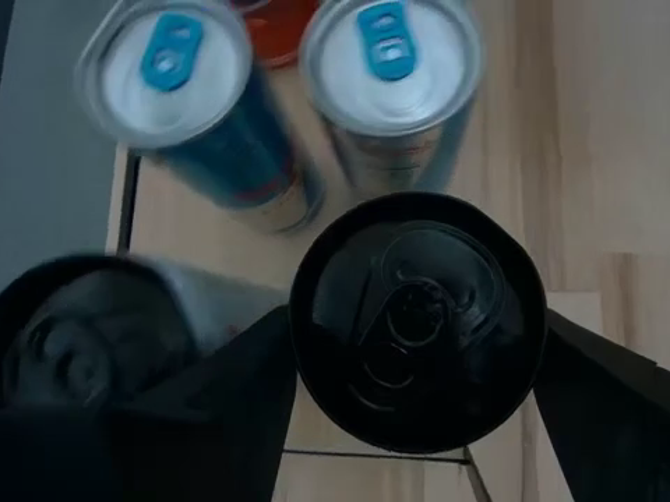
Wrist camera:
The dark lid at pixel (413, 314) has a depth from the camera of 3.5 in.
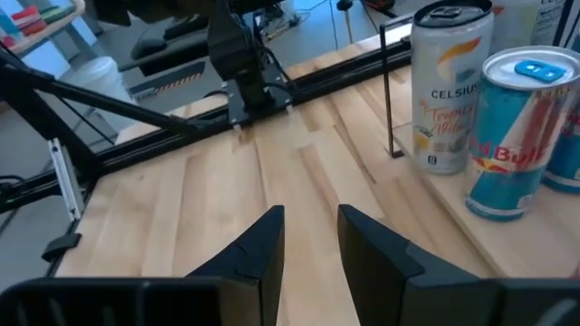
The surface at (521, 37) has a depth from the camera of 9.7 in.
